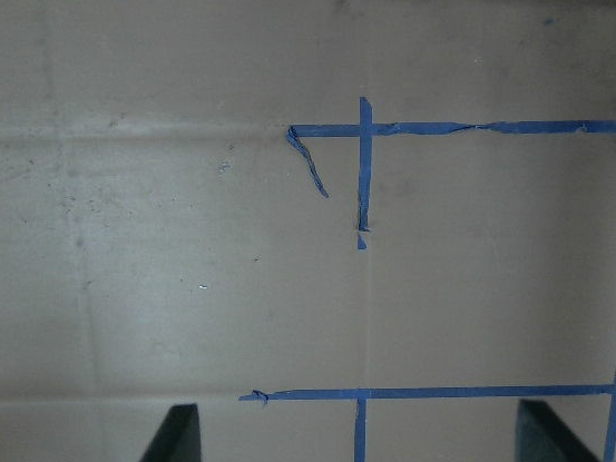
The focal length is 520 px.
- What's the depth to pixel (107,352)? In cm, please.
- Close to 47 cm.
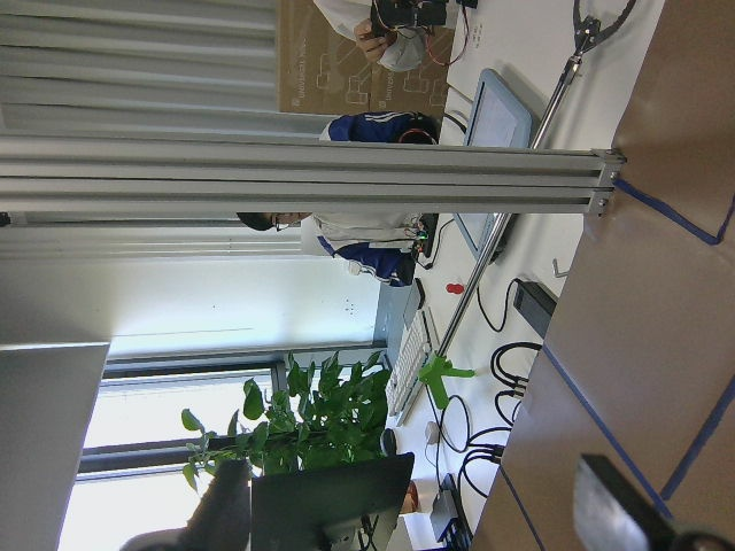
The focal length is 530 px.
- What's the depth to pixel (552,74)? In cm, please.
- Close to 80 cm.
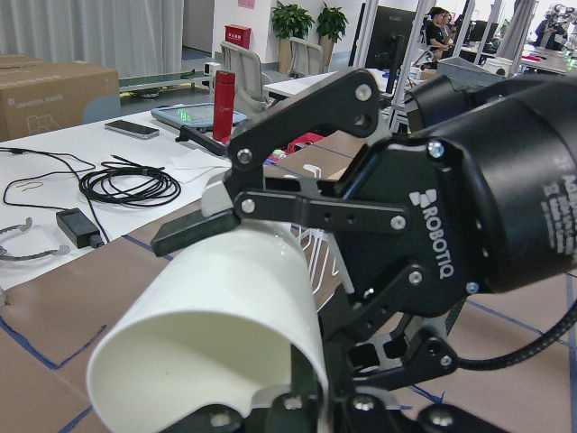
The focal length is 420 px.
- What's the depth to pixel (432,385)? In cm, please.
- Close to 55 cm.
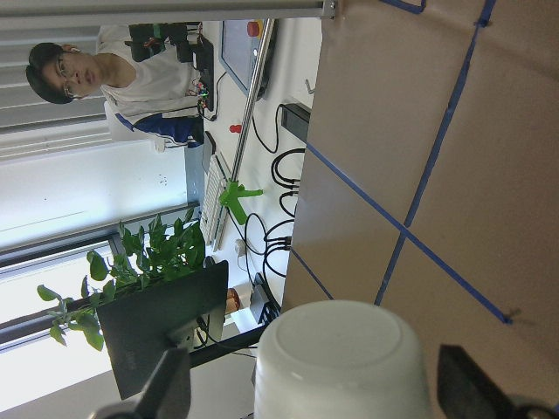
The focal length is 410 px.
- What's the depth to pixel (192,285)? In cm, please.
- Close to 99 cm.
